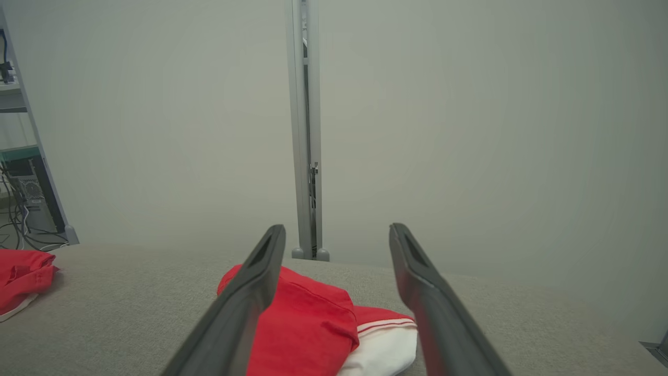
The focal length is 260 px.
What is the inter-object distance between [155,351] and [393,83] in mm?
618

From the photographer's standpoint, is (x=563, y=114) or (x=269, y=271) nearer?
(x=269, y=271)

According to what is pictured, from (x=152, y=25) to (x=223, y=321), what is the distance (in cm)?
86.3

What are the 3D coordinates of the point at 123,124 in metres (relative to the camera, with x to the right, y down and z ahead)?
(-0.624, -0.185, 0.751)

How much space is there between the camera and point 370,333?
24.7cm

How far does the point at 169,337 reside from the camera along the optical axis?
0.280 metres

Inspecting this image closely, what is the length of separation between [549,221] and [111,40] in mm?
1231

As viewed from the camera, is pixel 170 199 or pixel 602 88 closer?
pixel 602 88

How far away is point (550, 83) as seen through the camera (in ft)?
1.718

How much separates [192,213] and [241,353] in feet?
2.744

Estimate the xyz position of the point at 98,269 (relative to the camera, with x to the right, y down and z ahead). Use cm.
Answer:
(-39.9, 14.2, 42.4)

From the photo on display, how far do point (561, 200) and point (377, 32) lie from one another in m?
0.574

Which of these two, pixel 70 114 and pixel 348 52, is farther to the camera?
pixel 70 114

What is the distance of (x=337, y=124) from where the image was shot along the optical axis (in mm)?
642

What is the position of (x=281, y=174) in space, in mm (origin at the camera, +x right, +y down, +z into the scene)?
(-141, -32, 704)

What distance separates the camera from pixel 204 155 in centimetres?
73.0

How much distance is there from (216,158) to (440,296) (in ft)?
2.469

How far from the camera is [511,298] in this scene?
0.372m

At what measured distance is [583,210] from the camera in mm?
576

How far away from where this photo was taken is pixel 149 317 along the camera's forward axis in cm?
31.0

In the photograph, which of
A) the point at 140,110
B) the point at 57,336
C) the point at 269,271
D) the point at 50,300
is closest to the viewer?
the point at 269,271

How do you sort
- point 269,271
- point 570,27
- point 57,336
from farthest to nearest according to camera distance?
point 570,27 > point 57,336 > point 269,271

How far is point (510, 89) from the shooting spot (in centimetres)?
54.3
